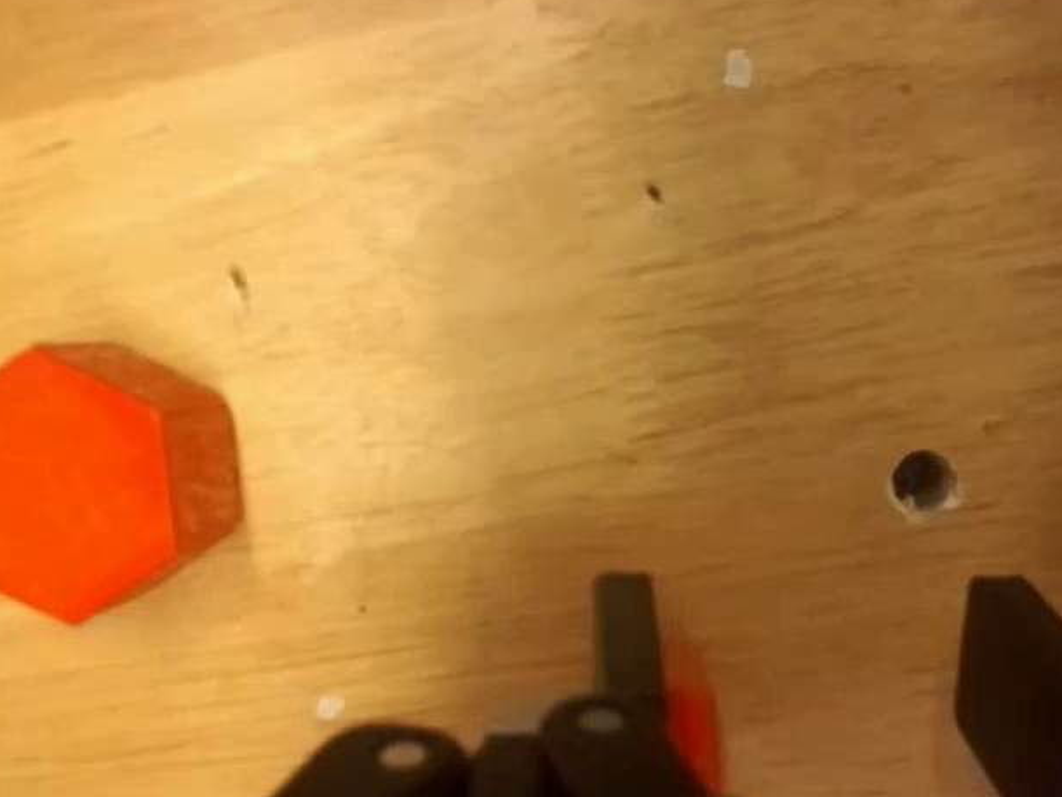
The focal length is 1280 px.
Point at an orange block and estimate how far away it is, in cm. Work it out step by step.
Pixel: (80, 444)
Edges: (19, 355), (141, 589)
Apparent span = √((141 − 19)² + (589 − 355)²) = 264 px
True span ≈ 3.6 cm
Depth = focal length × true span ÷ apparent span = 1280 × 3.6 ÷ 264 = 17.5 cm
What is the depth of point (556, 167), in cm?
19.4
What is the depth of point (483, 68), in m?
0.192
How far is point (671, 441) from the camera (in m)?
0.200
